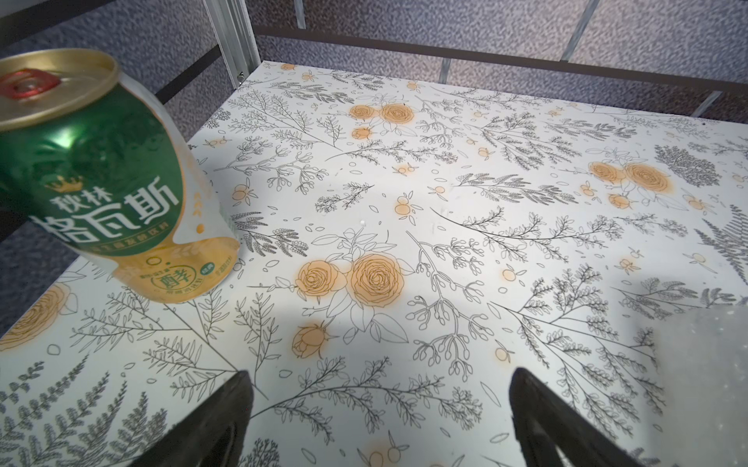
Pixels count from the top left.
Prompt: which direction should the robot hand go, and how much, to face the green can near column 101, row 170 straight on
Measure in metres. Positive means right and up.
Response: -0.101, +0.064

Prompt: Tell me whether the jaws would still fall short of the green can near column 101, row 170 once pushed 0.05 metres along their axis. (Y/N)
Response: N

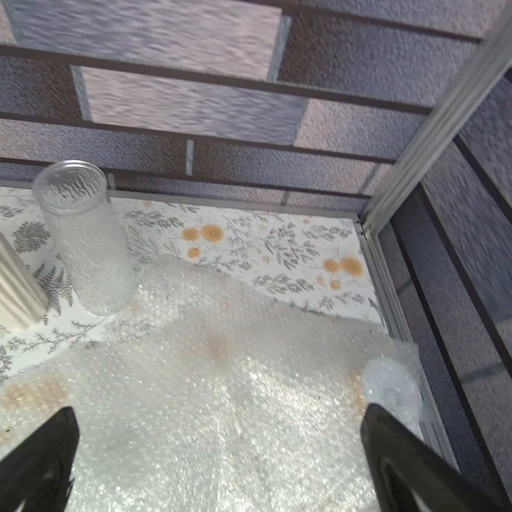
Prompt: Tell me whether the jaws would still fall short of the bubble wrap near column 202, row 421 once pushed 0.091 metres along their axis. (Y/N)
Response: Y

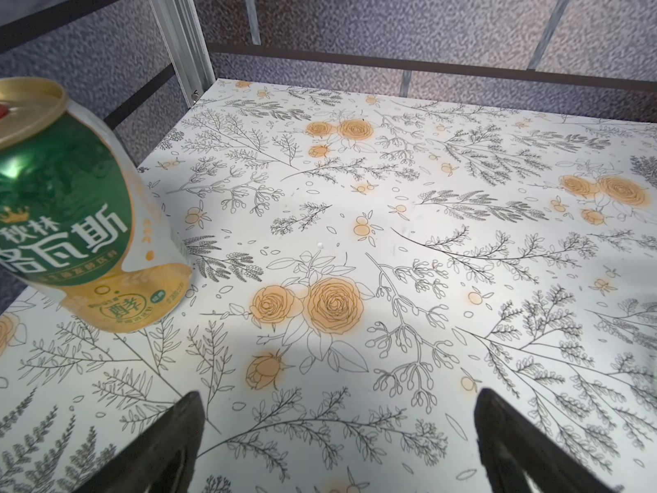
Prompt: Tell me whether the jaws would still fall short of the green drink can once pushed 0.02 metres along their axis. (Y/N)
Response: Y

